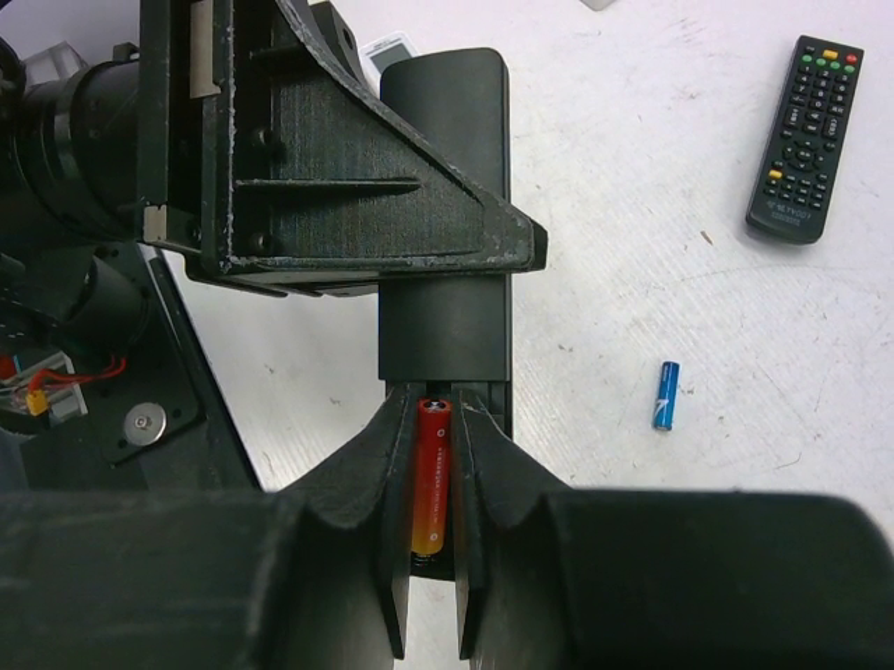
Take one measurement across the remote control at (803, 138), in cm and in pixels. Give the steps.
Physical span ≈ 4.6 cm
Edges: (772, 130), (840, 149)
Span in the image = √((840 - 772)² + (149 - 130)²) = 71 px
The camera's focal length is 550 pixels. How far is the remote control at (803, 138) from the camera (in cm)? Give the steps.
Distance = focal length × physical span / span in the image = 550 × 4.6 / 71 = 35.6 cm
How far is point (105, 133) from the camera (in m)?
0.165
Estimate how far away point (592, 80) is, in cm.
43.7
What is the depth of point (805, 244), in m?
0.375
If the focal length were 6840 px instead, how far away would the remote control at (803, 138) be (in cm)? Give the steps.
Distance = focal length × physical span / span in the image = 6840 × 4.6 / 71 = 443.2 cm
